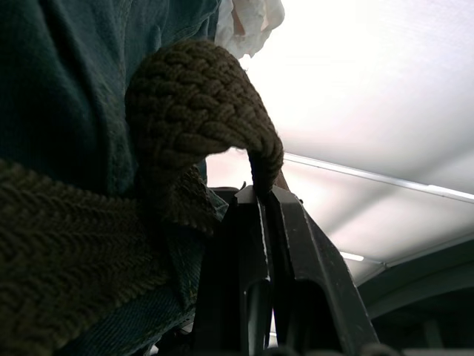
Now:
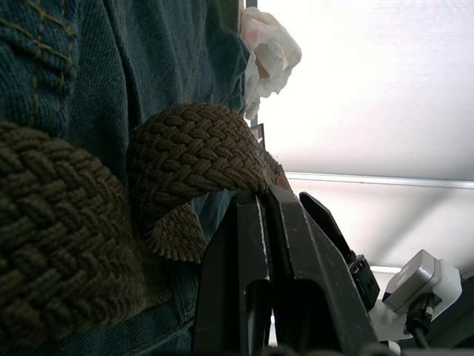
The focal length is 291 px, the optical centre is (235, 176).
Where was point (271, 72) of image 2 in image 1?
[247, 29]
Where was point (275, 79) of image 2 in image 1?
[250, 39]
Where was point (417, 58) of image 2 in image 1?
[397, 51]
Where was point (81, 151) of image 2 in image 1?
moved
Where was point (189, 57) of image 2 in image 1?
out of view
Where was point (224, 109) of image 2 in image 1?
moved
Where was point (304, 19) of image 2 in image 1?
out of view
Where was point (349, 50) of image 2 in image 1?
[333, 27]
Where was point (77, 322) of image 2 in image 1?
on the gripper
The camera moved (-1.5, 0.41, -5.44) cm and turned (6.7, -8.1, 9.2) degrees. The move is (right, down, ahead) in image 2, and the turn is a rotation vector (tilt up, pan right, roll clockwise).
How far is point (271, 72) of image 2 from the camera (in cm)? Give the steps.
Match in image 1: (247, 29)
Lens distortion: small
Corrected for the turn = (247, 29) rotated by (-6.7, 8.1, -9.2) degrees = (267, 65)
Parallax in y = 65 - 72 = -7 px, too small to triangulate
Depth by eye ~ 62.2 cm
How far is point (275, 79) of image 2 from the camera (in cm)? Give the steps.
Match in image 1: (250, 39)
Lens distortion: small
Corrected for the turn = (250, 39) rotated by (-6.7, 8.1, -9.2) degrees = (271, 73)
Parallax in y = 73 - 79 = -6 px, too small to triangulate
Depth by eye ~ 67.2 cm
